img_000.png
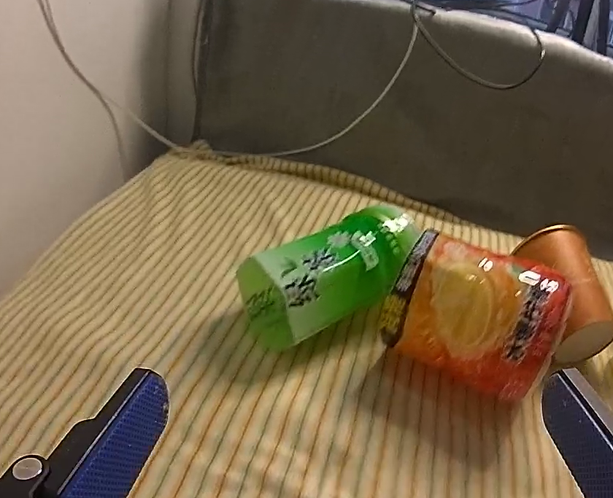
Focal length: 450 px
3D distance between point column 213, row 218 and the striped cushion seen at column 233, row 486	0.241 metres.
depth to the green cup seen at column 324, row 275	0.255 metres.
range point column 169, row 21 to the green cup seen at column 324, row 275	0.398 metres.
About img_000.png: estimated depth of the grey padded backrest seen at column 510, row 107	0.405 metres.
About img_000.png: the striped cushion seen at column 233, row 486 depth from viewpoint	0.193 metres.
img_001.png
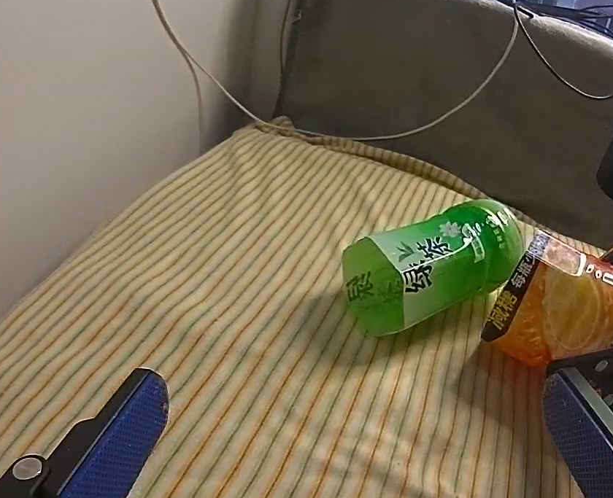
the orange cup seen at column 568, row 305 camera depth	0.212 metres.
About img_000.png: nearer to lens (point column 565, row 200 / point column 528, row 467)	Point column 528, row 467.
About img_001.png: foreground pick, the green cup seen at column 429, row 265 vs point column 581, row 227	The green cup seen at column 429, row 265.
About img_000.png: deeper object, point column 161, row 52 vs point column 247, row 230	Point column 161, row 52.
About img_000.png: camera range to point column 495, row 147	0.429 metres.
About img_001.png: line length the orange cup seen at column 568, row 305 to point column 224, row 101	0.425 metres.
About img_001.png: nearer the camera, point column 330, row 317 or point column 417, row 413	Point column 417, row 413.
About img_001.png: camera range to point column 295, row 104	0.506 metres.
